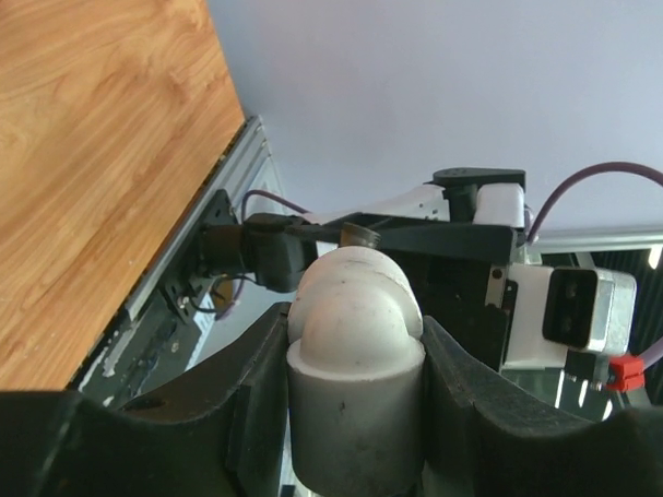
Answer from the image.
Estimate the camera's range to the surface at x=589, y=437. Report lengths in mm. 40 mm
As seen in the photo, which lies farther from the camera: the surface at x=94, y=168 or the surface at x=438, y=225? the surface at x=94, y=168
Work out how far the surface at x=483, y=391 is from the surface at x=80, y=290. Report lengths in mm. 405 mm
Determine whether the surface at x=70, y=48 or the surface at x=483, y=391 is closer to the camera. the surface at x=483, y=391
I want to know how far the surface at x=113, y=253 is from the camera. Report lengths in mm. 448 mm
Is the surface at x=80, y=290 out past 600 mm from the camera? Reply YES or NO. NO
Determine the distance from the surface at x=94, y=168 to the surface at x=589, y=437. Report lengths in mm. 465 mm
